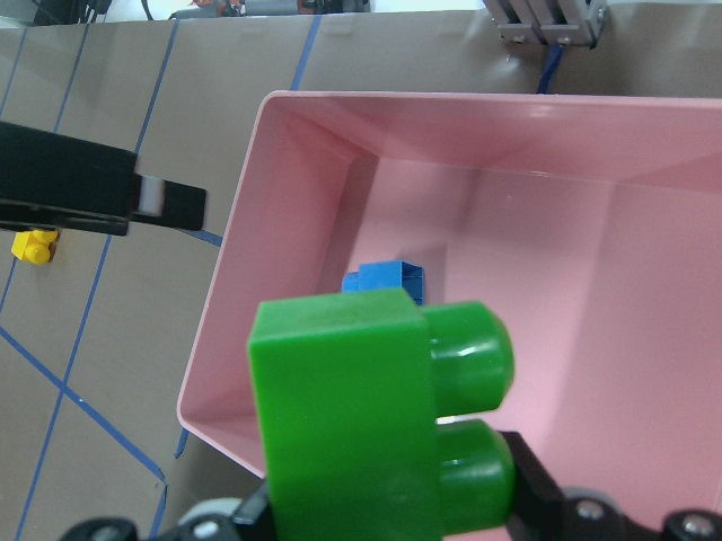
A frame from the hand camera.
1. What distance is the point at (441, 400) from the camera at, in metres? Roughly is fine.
Around 0.13 metres.
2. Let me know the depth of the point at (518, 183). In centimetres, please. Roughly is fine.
The camera is 36 centimetres from the point at (518, 183).
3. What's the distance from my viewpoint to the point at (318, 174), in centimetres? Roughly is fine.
42 centimetres or so.
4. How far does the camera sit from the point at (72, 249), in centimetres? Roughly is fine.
It's about 70 centimetres away.
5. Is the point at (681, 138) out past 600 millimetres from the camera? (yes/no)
No.
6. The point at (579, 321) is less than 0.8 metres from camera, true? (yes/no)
Yes.
